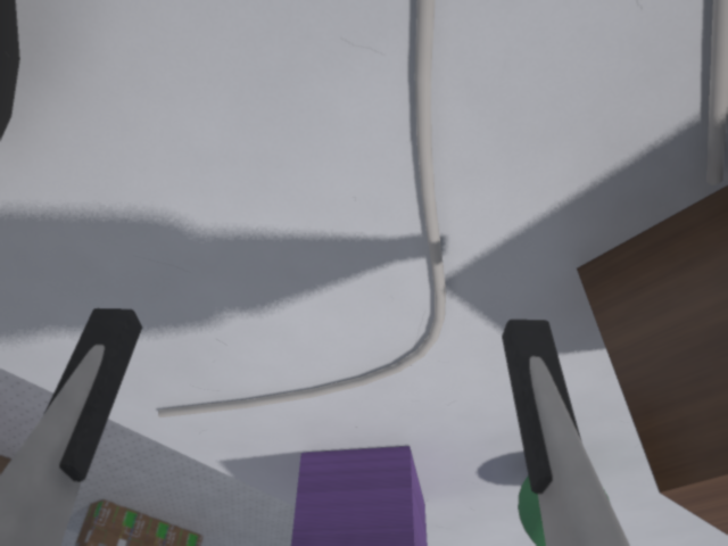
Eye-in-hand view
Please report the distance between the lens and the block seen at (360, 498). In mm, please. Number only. 236
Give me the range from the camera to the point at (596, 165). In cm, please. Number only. 13.3
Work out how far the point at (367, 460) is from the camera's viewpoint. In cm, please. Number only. 24.8
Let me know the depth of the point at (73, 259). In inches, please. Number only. 6.4
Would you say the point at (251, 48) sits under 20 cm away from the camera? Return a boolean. true
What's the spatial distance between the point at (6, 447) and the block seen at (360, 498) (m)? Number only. 2.236
